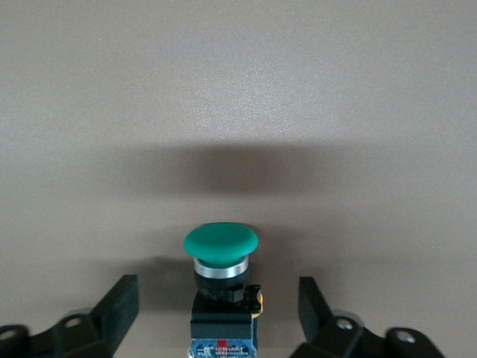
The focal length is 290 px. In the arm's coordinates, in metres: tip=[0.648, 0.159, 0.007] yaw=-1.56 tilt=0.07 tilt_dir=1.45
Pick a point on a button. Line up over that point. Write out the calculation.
Button: pixel (220, 286)
Going straight down, the gripper lands at: (221, 285)
Gap right in the image ≈ 0.002 m
Gap up in the image ≈ 0.008 m
Image right, in the arm's axes = (cos(yaw), sin(yaw)) = (cos(-1.56), sin(-1.56)) = (0.011, -1.000)
Image up, in the arm's axes = (-sin(yaw), cos(yaw)) = (1.000, 0.011)
Move = gap right × image right + gap up × image up = 0.002 × (0.011, -1.000) + 0.008 × (1.000, 0.011) = (0.008, -0.002) m
New position = tip + move = (0.648, 0.159) + (0.008, -0.002) = (0.656, 0.157) m
Distance to move = √(0.008² + (-0.002)²) = 0.008 m
Lined up to begin with (within 0.02 m)? 0.008 < 0.02, so yes
